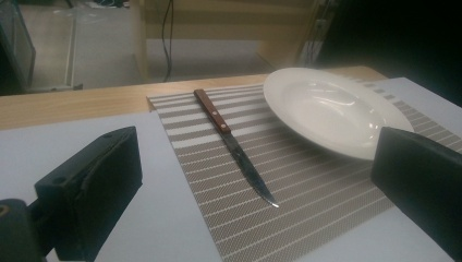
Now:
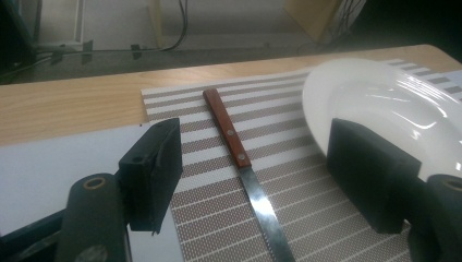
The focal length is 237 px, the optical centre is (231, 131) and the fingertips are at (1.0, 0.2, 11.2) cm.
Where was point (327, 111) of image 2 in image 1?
[282, 99]
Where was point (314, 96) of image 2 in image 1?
[272, 90]
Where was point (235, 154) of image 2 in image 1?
[219, 125]
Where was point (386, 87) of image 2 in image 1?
[321, 84]
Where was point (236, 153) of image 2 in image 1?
[220, 124]
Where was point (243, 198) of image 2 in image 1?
[226, 150]
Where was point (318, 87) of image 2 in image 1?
[274, 86]
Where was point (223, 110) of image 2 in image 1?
[209, 101]
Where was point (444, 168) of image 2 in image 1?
[361, 127]
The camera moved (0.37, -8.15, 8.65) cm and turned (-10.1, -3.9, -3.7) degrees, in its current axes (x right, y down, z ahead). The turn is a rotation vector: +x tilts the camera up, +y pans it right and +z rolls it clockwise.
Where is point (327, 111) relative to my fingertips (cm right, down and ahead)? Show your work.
Match in image 1: (282, 99)
Lens distortion: small
With the camera's turn undone = (282, 99) rotated by (10.1, 3.9, 3.7) degrees = (305, 58)
Shift in y = 58 - 111 = -53 px
Pixels from centre = 58 - 131 = -73 px
Depth = (focal length · move down - pixels from centre · move ahead) / shift = (237 · (-8.15) - (-73) · 8.65) / (-53) = (-1931.55 - (-631.45)) / (-53) = -1300.1 / (-53) = 24.5 cm
Right of the camera = (x - centre x) · depth / focal length = (327 - 231) · 24.5 / 237 = 9.9 cm
Down from the camera = (y - centre y) · depth / focal length = (111 - 131) · 24.5 / 237 = -2.1 cm
Offset = (right, down, depth) - fingertips = (9.9, -2.1, 24.5) - (1.0, 0.2, 11.2) = (8.9, -2.3, 13.3) cm
Would the fingertips close on that exact spot? no
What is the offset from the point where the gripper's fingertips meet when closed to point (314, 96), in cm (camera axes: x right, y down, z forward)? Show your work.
Match in image 1: (272, 90)
Lens distortion: small
With the camera's turn undone = (272, 90) rotated by (10.1, 3.9, 3.7) degrees = (295, 48)
Shift in y = 48 - 96 = -48 px
Pixels from centre = 48 - 131 = -83 px
Depth = (focal length · move down - pixels from centre · move ahead) / shift = (237 · (-8.15) - (-83) · 8.65) / (-48) = (-1931.55 - (-717.95)) / (-48) = -1213.6 / (-48) = 25.3 cm
Right of the camera = (x - centre x) · depth / focal length = (314 - 231) · 25.3 / 237 = 8.9 cm
Down from the camera = (y - centre y) · depth / focal length = (96 - 131) · 25.3 / 237 = -3.7 cm
Offset = (right, down, depth) - fingertips = (8.9, -3.7, 25.3) - (1.0, 0.2, 11.2) = (7.9, -3.9, 14.1) cm
Would the fingertips close on that exact spot? no
